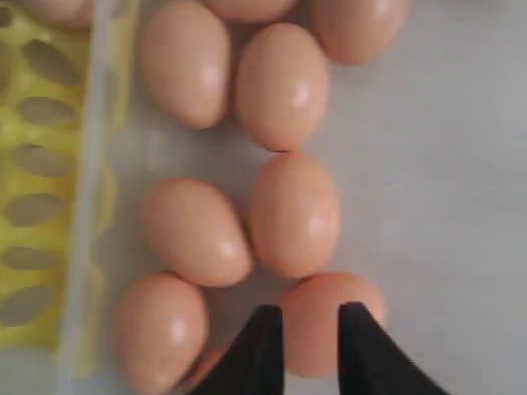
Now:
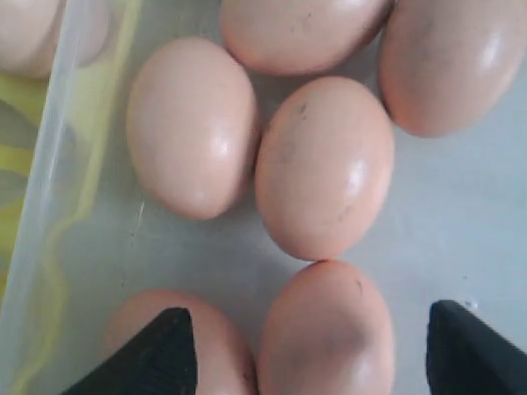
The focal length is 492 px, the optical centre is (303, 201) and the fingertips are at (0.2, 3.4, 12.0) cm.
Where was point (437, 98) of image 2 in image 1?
[351, 36]
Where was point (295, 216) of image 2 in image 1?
[264, 118]
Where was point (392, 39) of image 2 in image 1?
out of view
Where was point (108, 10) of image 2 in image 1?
out of view
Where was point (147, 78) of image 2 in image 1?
[154, 27]
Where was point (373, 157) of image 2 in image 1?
[312, 76]
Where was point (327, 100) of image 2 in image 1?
[279, 40]
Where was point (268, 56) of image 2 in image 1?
[236, 11]
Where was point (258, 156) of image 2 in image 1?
[236, 83]
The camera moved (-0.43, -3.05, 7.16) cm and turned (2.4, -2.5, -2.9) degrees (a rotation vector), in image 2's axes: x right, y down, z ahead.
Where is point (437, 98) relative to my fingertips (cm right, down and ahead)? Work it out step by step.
In image 1: (351, 36)
Lens distortion: small
Corrected for the turn = (351, 36) rotated by (-2.4, 2.5, 2.9) degrees = (380, 61)
Parallax in x = 380 - 437 = -57 px
Pixels from centre = 380 - 303 = 77 px
Depth = (focal length * move right - pixels from centre * move ahead) / parallax = (492 * (-0.43) - 77 * 7.16) / (-57) = (-211.56 - 551.32) / (-57) = -762.88 / (-57) = 13.4 cm
Right of the camera = (x - centre x) * depth / focal length = (437 - 303) * 13.4 / 492 = 3.6 cm
Down from the camera = (y - centre y) * depth / focal length = (98 - 201) * 13.4 / 492 = -2.8 cm
Offset = (right, down, depth) - fingertips = (3.6, -2.8, 13.4) - (0.2, 3.4, 12.0) = (3.4, -6.2, 1.4) cm
Would the fingertips close on that exact spot? no
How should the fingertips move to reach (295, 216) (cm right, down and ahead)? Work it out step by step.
In image 1: (264, 118)
Lens distortion: small
Corrected for the turn = (264, 118) rotated by (-2.4, 2.5, 2.9) degrees = (289, 138)
Parallax in y = 138 - 216 = -78 px
Pixels from centre = 138 - 201 = -63 px
Depth = (focal length * move down - pixels from centre * move ahead) / parallax = (492 * (-3.05) - (-63) * 7.16) / (-78) = (-1500.6 - (-451.08)) / (-78) = -1049.52 / (-78) = 13.5 cm
Right of the camera = (x - centre x) * depth / focal length = (295 - 303) * 13.5 / 492 = -0.2 cm
Down from the camera = (y - centre y) * depth / focal length = (216 - 201) * 13.5 / 492 = 0.4 cm
Offset = (right, down, depth) - fingertips = (-0.2, 0.4, 13.5) - (0.2, 3.4, 12.0) = (-0.4, -3.0, 1.5) cm
Would the fingertips close on that exact spot? no
